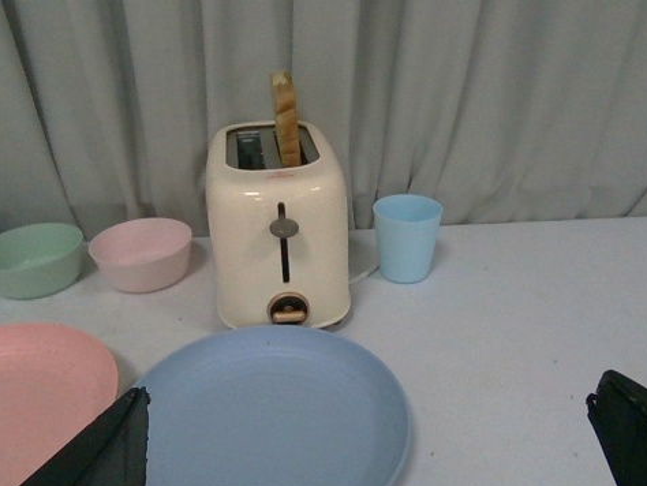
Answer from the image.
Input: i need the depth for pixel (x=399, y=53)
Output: From the viewpoint of this photo, pixel (x=399, y=53) is 0.618 m away.
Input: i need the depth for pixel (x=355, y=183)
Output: From the viewpoint of this photo, pixel (x=355, y=183) is 0.701 m away.
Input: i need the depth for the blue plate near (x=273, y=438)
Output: From the viewpoint of this photo, the blue plate near (x=273, y=438) is 0.423 m away.
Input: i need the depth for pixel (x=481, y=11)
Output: From the viewpoint of this photo, pixel (x=481, y=11) is 0.606 m away.
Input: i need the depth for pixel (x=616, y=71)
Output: From the viewpoint of this photo, pixel (x=616, y=71) is 0.649 m away.
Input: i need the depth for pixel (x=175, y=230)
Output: From the viewpoint of this photo, pixel (x=175, y=230) is 0.691 m away.
